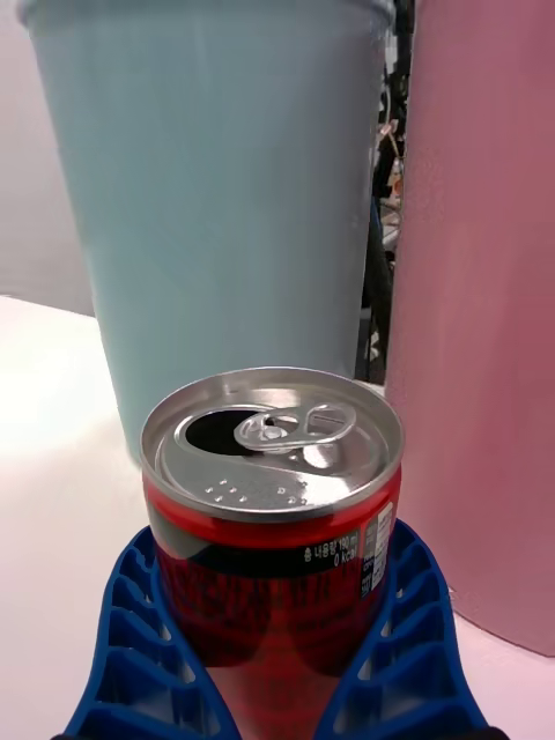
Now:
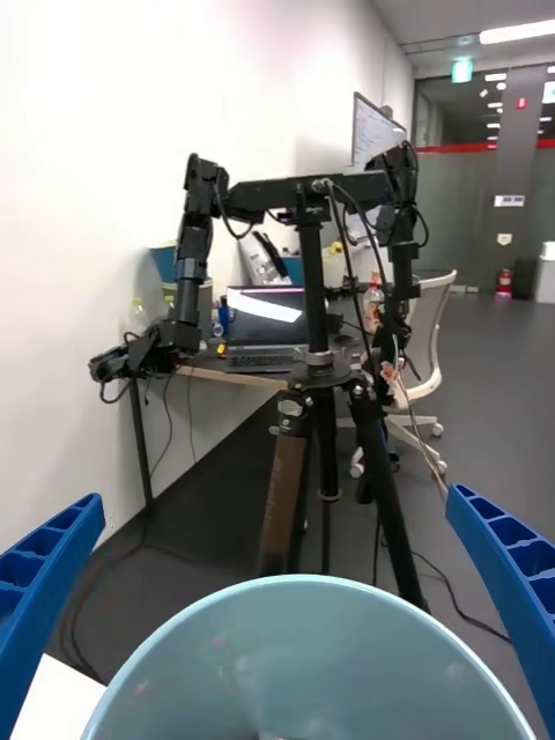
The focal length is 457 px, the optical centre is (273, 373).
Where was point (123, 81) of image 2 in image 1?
out of view
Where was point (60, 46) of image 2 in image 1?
out of view
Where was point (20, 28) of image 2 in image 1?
out of view
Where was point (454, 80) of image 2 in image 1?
out of view
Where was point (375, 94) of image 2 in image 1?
out of view
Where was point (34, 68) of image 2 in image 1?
out of view
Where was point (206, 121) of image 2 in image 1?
out of view
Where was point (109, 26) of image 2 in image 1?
out of view
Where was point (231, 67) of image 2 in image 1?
out of view
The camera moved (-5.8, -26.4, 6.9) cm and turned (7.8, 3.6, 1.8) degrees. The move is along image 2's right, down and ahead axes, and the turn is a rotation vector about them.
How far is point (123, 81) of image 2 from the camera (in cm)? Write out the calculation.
In image 1: out of view, so can't triangulate
Estimated depth ≈ 150.4 cm
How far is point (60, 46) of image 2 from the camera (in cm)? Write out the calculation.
In image 1: out of view, so can't triangulate
Estimated depth ≈ 128.7 cm
